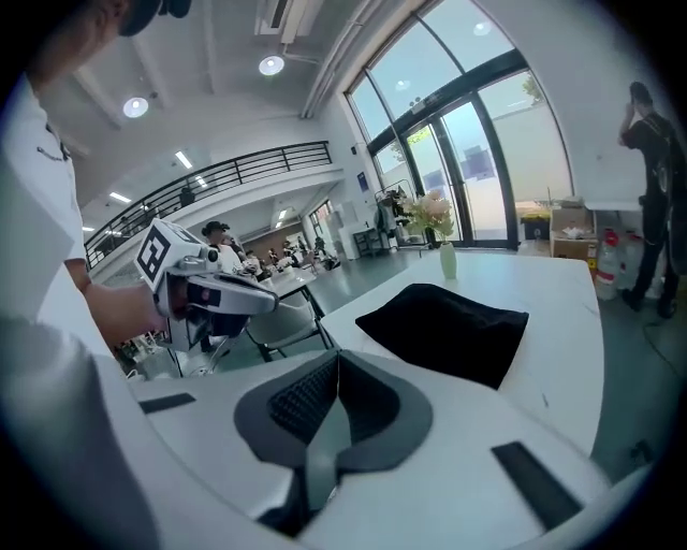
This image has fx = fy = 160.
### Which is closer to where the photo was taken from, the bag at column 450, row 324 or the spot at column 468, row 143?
the bag at column 450, row 324

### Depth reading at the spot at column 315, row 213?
5.22 meters

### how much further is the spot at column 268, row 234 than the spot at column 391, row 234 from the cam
1.44 meters

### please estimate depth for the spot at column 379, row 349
0.35 meters

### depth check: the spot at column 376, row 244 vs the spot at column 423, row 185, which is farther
the spot at column 376, row 244

